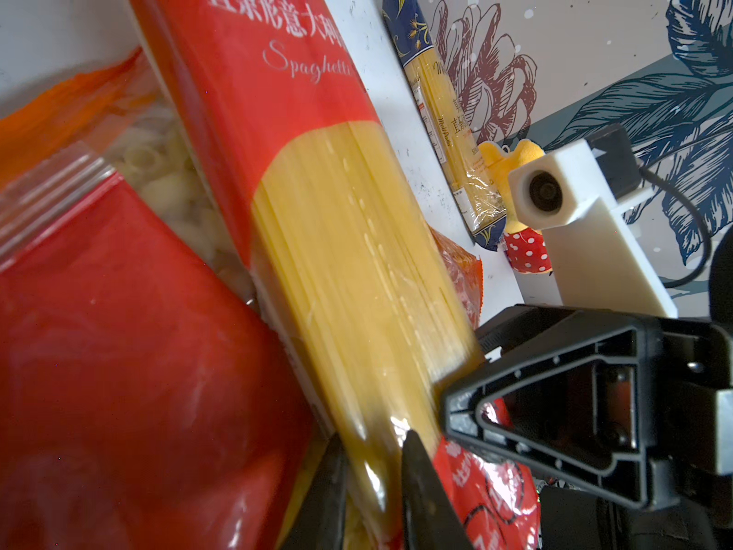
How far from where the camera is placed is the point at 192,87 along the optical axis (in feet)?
0.28

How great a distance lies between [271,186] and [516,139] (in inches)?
19.64

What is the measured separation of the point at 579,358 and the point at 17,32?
8.88 inches

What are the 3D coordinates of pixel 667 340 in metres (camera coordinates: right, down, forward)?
(0.118, 0.024, 0.118)

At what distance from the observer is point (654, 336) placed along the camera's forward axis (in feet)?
0.37

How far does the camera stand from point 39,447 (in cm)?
6.7

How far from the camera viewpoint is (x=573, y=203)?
136 mm

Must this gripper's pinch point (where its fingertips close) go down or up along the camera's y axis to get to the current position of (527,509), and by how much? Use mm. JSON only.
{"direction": "down", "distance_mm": 36}

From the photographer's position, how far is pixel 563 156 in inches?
5.29

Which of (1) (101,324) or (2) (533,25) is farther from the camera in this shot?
(2) (533,25)

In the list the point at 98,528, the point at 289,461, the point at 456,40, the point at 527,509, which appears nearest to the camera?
the point at 98,528

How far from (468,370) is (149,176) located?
0.12 meters

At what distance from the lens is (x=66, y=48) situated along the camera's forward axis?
0.378 ft

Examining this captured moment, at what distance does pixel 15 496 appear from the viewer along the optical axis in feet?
0.21

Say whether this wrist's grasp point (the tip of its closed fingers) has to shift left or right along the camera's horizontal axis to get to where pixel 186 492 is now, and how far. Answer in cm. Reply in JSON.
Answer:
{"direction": "left", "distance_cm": 4.7}

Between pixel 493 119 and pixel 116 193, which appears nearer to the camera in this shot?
pixel 116 193

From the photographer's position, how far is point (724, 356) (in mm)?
103

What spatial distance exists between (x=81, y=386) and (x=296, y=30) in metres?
0.11

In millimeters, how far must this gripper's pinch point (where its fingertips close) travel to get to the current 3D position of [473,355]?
50

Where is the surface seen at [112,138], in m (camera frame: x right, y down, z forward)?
(-0.076, -0.038, 0.093)

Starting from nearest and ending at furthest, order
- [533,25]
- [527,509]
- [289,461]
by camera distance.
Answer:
[289,461] → [527,509] → [533,25]

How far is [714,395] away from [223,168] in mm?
171

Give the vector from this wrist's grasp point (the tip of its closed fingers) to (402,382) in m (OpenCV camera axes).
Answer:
(0.009, -0.017, 0.001)

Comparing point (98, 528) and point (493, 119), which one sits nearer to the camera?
point (98, 528)

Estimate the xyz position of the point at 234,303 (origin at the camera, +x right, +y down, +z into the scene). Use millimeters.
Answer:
(-41, 8, 97)

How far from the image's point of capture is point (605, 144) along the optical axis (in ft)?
0.44

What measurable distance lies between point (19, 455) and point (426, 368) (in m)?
0.10
